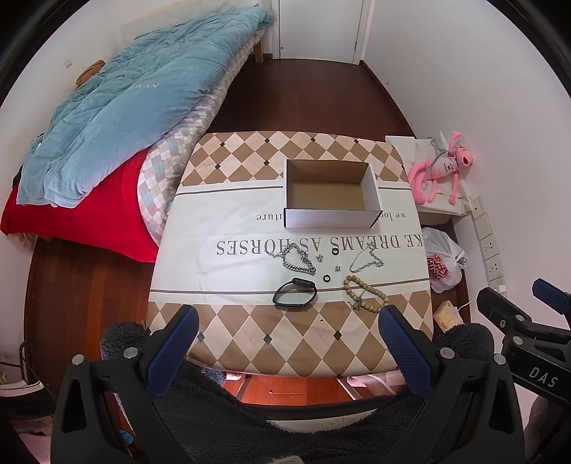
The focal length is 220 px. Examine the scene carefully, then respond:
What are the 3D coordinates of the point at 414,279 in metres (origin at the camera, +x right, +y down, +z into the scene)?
(0.261, 0.075, 0.387)

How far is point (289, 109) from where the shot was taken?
128.0 cm

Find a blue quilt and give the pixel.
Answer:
[118,111]

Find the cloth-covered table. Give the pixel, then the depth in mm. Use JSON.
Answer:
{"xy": [232, 221], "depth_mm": 436}

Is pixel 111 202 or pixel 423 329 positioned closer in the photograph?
pixel 423 329

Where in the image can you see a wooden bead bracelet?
(364, 291)

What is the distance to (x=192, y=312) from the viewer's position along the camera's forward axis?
0.102 meters

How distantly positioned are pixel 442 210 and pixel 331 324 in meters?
0.747

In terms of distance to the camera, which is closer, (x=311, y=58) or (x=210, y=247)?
(x=210, y=247)

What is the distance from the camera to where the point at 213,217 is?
439 mm

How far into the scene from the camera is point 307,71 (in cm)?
157.7

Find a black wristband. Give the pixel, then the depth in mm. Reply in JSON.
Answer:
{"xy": [294, 296], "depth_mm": 377}

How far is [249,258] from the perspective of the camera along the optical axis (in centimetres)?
40.5

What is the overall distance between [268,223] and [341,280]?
0.584 feet

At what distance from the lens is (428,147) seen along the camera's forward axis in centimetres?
85.0

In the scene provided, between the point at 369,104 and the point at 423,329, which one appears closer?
the point at 423,329

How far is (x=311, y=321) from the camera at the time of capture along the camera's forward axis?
1.182 ft

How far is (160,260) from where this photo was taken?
40.0 centimetres

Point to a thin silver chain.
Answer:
[368,261]

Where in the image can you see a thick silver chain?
(298, 259)

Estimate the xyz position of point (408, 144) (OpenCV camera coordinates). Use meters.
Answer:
(0.585, -0.473, 0.862)

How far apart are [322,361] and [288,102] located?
154.8 centimetres

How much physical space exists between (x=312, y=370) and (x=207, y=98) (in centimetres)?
87.1
